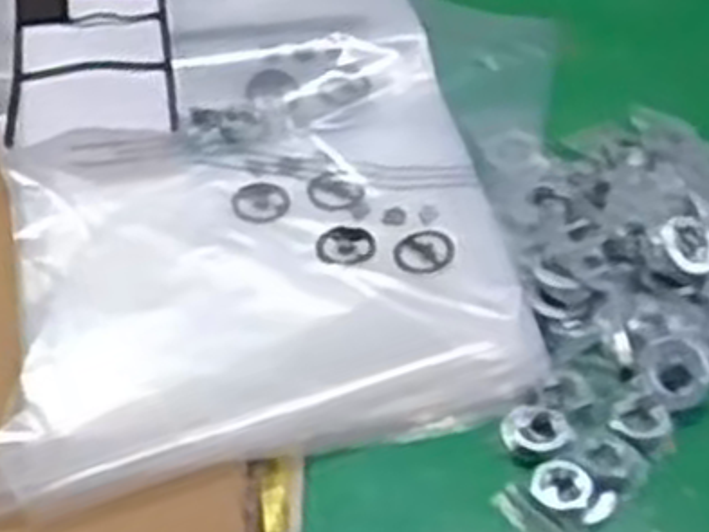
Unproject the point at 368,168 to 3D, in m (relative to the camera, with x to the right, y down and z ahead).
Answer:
(0.008, -0.058, 0.831)

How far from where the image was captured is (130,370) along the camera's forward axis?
0.719m

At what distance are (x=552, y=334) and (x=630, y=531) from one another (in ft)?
0.378

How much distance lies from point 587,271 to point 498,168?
10.4 centimetres

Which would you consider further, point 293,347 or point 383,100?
point 383,100

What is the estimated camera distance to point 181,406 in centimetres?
70.7

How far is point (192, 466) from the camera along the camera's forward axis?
0.691m

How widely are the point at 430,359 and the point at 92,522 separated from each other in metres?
0.187

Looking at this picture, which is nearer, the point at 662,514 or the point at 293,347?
the point at 662,514

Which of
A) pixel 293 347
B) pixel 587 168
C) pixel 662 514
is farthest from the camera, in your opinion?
pixel 587 168

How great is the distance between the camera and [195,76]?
86.2 cm

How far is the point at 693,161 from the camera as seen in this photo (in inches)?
31.98

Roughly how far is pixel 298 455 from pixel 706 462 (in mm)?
199

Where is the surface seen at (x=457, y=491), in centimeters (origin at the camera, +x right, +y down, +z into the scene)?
(5.0, 10.9, 68.4)

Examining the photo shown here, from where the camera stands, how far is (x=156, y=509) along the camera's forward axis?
26.49 inches

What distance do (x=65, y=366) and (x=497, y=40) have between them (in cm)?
35.4

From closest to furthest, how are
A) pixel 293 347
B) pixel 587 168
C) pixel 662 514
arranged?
pixel 662 514
pixel 293 347
pixel 587 168

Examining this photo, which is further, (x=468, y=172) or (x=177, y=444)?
(x=468, y=172)

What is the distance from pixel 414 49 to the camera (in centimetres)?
89.1

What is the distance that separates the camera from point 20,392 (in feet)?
2.346

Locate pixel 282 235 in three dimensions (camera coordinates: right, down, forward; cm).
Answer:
(-4.1, -1.7, 79.6)

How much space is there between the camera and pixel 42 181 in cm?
80.8

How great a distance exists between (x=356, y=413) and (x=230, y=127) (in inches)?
8.83
